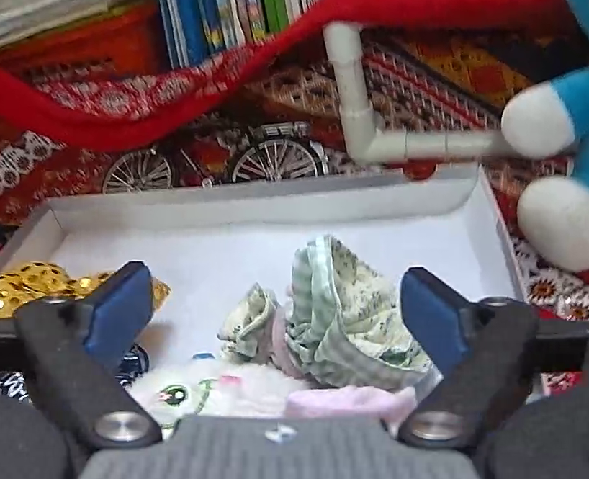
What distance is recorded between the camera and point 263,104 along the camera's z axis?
0.406 m

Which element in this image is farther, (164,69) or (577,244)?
(164,69)

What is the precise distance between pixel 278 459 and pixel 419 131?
14.47 inches

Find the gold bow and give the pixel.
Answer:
[36, 285]

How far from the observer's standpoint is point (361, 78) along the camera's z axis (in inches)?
14.32

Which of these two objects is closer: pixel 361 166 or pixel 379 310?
pixel 379 310

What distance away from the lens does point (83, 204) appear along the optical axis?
0.359 meters

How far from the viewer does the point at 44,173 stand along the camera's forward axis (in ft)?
1.449

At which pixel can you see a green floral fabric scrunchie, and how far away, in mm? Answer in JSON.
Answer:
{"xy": [346, 318], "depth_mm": 196}

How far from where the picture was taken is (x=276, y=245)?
13.07 inches

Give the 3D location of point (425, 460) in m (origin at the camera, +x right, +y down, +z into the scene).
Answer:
(0.014, 0.024, 0.054)

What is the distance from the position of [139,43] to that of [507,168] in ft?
0.959

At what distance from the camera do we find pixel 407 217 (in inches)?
12.88

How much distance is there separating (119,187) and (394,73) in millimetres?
228

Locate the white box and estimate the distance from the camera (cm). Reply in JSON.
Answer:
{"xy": [258, 203], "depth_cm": 34.0}

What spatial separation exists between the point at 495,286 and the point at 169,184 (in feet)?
0.792

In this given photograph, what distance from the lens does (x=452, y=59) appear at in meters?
0.366

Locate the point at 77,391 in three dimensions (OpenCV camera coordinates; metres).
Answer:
(-0.028, 0.021, 0.066)

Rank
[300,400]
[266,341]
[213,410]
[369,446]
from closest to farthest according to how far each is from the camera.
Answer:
[369,446], [300,400], [213,410], [266,341]

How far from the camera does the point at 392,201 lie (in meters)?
0.326
